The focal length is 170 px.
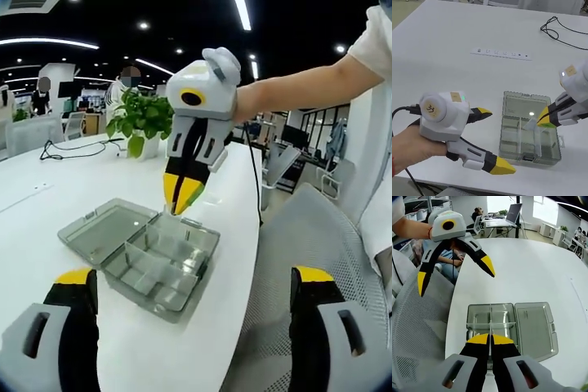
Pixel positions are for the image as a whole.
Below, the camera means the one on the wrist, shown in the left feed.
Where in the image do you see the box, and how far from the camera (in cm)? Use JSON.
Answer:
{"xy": [124, 265], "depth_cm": 22.6}

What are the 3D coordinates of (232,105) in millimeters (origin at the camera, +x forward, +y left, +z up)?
(173, -43, 102)

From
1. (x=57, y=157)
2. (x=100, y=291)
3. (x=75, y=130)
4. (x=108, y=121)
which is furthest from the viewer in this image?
(x=75, y=130)

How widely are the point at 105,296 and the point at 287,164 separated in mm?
1399

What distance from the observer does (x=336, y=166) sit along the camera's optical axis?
193.1cm

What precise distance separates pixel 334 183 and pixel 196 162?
259.5 centimetres

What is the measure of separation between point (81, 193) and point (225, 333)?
444mm

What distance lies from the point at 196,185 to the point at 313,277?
0.148 m

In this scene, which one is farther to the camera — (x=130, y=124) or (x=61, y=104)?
(x=61, y=104)

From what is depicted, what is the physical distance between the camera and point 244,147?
149.7cm

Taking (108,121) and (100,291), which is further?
(108,121)

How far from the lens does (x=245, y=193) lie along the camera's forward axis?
564 millimetres

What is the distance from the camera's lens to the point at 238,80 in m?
0.149

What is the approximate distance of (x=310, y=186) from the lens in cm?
31.0

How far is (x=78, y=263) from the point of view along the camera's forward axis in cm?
20.9

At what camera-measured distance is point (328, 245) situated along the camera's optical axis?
19.8 centimetres

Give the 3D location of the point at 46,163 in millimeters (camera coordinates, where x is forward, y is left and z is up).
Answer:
(510, 631, 139)

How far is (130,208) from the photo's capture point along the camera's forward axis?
0.330 metres
